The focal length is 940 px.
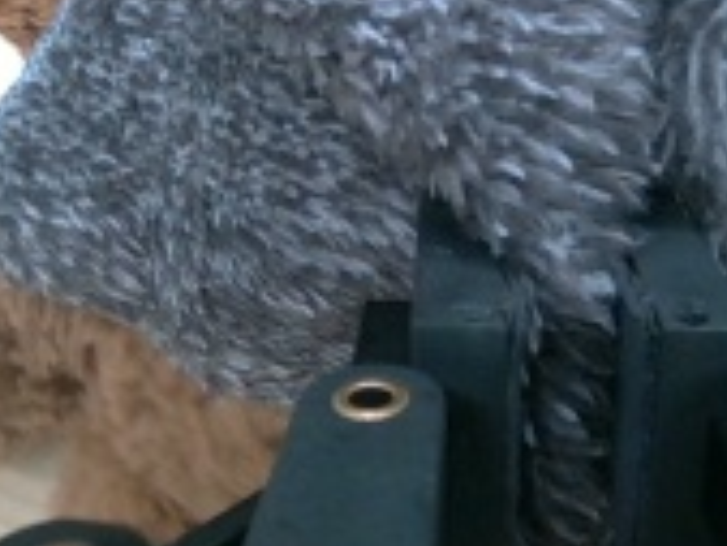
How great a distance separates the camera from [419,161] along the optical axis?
0.310ft

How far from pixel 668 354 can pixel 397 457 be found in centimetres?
2.4

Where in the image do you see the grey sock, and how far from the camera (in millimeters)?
(410,19), 93 millimeters

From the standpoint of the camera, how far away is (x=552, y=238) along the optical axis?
0.087m

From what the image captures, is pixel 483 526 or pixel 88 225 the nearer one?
pixel 483 526

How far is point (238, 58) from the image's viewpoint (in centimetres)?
11.4

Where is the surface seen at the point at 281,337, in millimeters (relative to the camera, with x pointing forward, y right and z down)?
(121, -10, 8)

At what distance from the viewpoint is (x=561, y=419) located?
0.089 metres

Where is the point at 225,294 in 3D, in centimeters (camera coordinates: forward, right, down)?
(12.5, -1.7, 0.3)

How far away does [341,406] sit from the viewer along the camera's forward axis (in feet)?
0.238

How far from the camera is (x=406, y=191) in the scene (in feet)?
0.328

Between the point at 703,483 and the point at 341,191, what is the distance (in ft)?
0.165

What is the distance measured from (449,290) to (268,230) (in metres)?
0.039

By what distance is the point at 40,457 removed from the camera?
265 mm

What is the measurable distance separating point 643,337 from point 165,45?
0.076m

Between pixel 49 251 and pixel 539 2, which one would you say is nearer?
pixel 539 2

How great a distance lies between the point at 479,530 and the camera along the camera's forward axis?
8.1 centimetres

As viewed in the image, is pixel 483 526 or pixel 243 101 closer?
pixel 483 526
